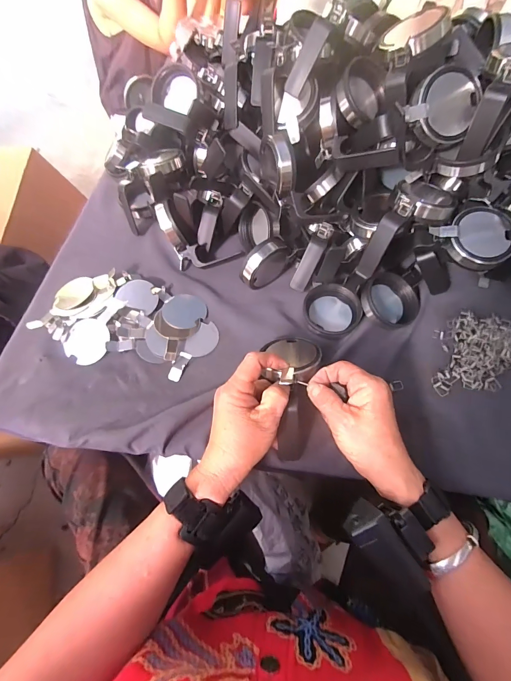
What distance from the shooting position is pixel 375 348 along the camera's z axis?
15.57 inches

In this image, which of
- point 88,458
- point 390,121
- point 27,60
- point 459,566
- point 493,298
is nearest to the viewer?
point 459,566

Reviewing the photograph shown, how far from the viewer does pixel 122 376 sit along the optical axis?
387 millimetres

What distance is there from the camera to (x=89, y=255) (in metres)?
0.478

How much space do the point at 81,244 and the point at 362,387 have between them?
0.442 m

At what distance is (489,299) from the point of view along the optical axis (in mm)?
441

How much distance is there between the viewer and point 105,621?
9.41 inches

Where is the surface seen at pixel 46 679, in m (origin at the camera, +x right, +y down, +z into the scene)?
(-0.140, 0.228, 0.220)

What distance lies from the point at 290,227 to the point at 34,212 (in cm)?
61.2

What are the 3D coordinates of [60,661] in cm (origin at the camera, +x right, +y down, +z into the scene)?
(-13.4, 22.2, 22.6)

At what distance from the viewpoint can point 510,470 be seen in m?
0.331

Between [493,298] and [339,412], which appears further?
[493,298]

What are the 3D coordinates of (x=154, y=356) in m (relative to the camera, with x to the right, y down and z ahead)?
(-0.122, 0.020, 0.396)

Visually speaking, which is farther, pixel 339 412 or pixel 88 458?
pixel 88 458

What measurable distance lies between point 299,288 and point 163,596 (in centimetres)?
34.9

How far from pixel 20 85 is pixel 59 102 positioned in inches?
6.46

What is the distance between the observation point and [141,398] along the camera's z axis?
0.373 meters

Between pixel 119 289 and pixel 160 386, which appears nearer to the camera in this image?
pixel 160 386

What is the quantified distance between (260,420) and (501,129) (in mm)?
389

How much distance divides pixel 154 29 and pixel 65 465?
89.6cm

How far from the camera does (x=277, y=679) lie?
0.770 ft

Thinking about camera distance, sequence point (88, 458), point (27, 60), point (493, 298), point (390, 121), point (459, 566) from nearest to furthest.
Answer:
point (459, 566) < point (390, 121) < point (88, 458) < point (493, 298) < point (27, 60)

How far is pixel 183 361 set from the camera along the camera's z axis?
1.302 feet
